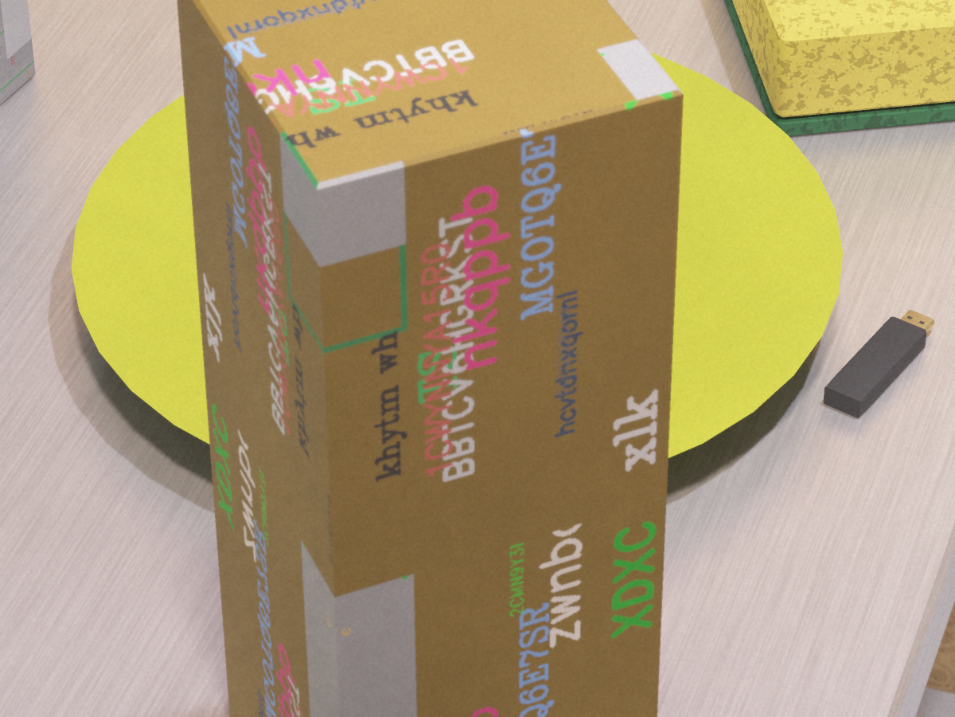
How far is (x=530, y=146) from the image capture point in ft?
2.03

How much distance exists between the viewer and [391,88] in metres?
0.63

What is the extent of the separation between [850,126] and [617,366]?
0.32 m

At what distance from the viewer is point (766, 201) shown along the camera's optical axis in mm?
922

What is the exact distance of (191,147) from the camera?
682 mm

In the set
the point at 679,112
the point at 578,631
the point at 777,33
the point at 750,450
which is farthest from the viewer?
the point at 777,33

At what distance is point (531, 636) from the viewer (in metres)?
0.70

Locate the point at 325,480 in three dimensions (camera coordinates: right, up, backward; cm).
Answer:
(-2.9, -2.3, -65.2)

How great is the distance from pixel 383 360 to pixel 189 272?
0.28 meters

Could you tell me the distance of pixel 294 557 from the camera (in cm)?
69.1

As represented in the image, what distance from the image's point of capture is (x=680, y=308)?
2.957ft

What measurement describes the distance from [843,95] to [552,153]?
353 mm

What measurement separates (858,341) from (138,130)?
0.682ft

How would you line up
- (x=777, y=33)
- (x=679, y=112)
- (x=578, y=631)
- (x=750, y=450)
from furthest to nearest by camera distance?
(x=777, y=33), (x=750, y=450), (x=578, y=631), (x=679, y=112)

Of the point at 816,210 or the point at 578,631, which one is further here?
the point at 816,210

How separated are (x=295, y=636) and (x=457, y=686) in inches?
1.42

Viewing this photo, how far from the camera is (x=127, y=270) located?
900 mm

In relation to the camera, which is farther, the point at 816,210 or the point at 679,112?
the point at 816,210

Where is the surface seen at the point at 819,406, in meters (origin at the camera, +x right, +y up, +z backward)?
(0.088, -0.012, -0.878)

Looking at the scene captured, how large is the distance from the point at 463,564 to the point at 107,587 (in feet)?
0.57

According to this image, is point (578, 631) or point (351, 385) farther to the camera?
point (578, 631)

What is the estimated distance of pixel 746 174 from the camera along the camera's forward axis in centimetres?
93.2

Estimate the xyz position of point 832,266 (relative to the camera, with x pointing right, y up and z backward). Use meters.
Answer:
(0.093, 0.024, -0.894)
